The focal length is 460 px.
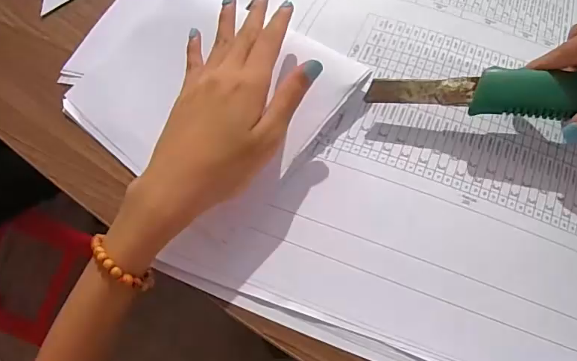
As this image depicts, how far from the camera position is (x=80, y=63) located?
14.85 inches

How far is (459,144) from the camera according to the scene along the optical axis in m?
0.277

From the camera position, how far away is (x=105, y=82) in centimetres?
35.4

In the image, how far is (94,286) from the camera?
0.773ft

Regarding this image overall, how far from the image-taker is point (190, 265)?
27.5 centimetres

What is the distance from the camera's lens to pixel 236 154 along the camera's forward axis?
24.4cm

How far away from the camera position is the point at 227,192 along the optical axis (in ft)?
0.794

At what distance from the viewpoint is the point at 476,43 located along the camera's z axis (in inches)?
12.05
